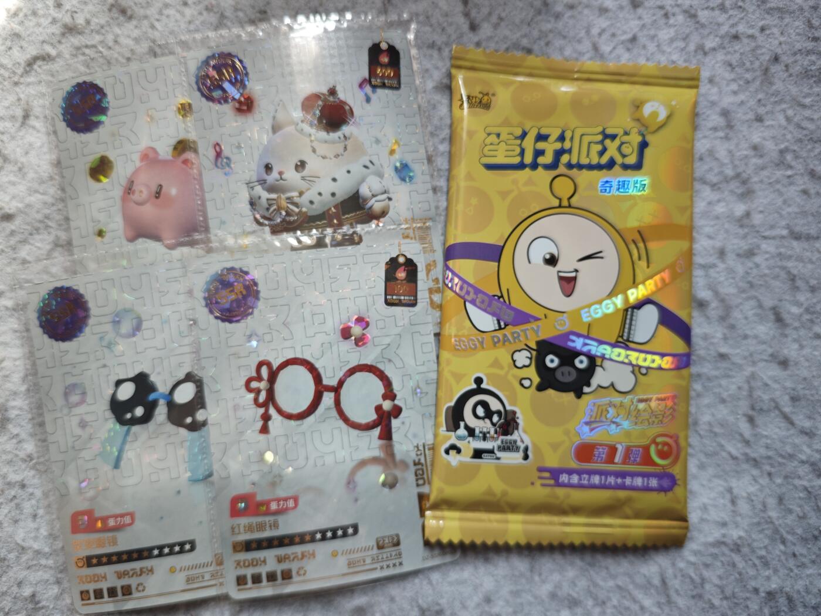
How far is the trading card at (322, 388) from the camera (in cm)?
14.6
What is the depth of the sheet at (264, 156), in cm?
14.8
